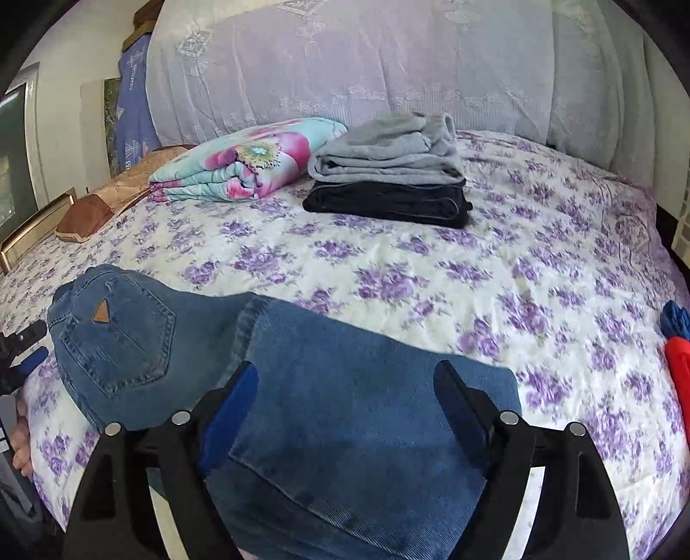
The depth of the bed seen at (431, 267) is 30.4cm.
Relative to the camera, the jeans seen at (327, 387) sits at a depth of 16.7cm.
The real-world distance between the bed seen at (431, 267) and the jeans seen at (327, 387) is approximately 20.1cm.
In this image, the depth of the spot at pixel (549, 189) is roughly 45.3cm.
The spot at pixel (367, 315) has a depth from the camera of 25.1cm.
The spot at pixel (251, 340) has a depth from the camera of 18.5cm.
